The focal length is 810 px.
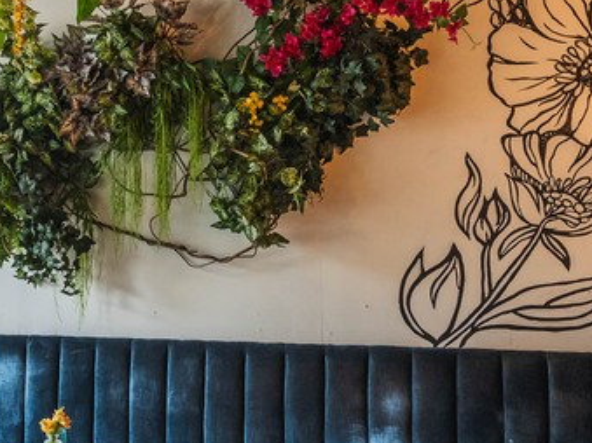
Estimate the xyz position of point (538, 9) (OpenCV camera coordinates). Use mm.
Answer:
(980, -878, 3546)

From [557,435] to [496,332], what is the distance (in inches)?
17.9

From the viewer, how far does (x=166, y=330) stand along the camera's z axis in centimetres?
370

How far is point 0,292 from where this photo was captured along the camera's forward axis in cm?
378

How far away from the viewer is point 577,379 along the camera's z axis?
3369 millimetres

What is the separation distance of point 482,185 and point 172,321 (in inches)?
58.2

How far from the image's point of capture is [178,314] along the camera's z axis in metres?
3.69

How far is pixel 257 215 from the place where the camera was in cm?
327

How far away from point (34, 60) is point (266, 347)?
5.24ft

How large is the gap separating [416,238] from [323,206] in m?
0.41

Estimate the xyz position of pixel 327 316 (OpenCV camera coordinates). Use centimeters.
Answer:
(13, 42, 363)

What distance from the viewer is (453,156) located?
3.58 meters

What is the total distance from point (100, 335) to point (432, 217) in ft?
5.24

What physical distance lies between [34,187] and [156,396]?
1062 mm

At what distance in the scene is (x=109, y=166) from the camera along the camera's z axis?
3.60 m

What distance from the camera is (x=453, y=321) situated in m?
3.57

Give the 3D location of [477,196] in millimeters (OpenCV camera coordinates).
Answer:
(742, -108, 3572)

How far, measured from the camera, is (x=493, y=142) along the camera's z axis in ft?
11.7
